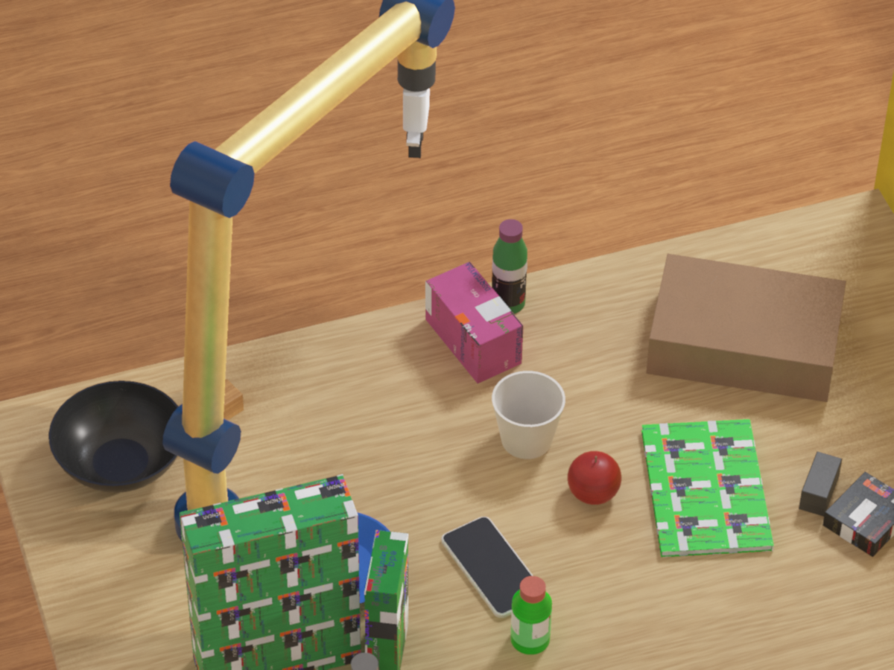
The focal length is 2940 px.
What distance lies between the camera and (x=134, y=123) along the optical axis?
4946mm

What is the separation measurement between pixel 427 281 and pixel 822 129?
4.517 ft

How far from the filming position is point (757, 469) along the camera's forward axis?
11.994 ft

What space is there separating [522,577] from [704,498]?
0.840 feet

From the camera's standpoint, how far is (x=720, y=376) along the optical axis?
3.748m

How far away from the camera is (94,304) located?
4.674m

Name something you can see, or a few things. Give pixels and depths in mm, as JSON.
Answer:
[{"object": "box", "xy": [474, 322], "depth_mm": 3728}, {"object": "block", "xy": [820, 483], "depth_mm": 3609}]

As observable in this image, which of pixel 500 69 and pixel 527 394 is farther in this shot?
pixel 500 69

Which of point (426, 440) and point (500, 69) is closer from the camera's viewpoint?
point (426, 440)

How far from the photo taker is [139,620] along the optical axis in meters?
3.508

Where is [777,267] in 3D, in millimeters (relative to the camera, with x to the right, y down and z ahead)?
(438, -89, 3899)

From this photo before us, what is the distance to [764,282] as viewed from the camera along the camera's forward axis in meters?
3.788

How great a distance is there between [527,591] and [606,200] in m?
1.524

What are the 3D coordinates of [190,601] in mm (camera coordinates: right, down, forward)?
(-293, 304, 3359)

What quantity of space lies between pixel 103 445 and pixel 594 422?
0.618m

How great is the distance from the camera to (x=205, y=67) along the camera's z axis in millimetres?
5038

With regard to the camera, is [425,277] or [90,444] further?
[425,277]

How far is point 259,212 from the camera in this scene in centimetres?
481.1
